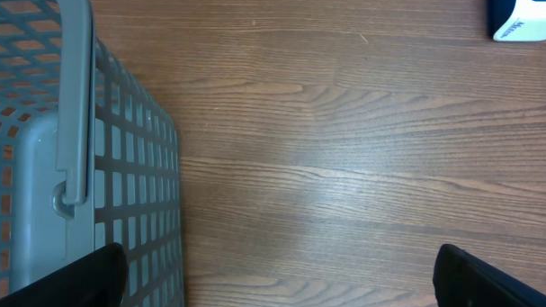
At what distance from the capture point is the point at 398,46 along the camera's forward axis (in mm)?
443

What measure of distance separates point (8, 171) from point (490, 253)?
68.7 cm

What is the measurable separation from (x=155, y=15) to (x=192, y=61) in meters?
0.104

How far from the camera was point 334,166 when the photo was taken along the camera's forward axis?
42.6 centimetres

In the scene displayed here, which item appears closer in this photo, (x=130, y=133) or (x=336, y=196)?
(x=130, y=133)

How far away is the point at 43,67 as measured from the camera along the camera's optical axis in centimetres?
32.4

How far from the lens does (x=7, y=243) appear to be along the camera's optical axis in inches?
15.87

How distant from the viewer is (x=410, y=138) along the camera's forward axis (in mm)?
424

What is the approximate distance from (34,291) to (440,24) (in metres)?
0.540

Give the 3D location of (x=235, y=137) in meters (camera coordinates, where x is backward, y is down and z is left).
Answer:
(-0.442, -0.024, 0.057)

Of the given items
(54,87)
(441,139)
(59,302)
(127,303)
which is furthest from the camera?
(441,139)

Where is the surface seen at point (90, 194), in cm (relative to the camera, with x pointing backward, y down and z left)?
(-16.6, 2.3, 10.4)

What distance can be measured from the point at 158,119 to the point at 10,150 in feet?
0.827

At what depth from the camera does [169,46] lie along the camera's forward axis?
0.469 metres

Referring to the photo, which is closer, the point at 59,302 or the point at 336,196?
the point at 59,302

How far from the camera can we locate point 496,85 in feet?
1.394

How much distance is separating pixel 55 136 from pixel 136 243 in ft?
1.030

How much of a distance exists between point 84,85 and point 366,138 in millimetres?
359

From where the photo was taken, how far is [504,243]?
39.6 cm

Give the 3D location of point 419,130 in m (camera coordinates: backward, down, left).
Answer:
(-0.424, -0.034, -0.215)

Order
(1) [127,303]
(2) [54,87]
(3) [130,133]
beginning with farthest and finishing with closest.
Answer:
(2) [54,87]
(3) [130,133]
(1) [127,303]

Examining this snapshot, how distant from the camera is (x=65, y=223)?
426 mm

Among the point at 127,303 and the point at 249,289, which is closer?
the point at 127,303
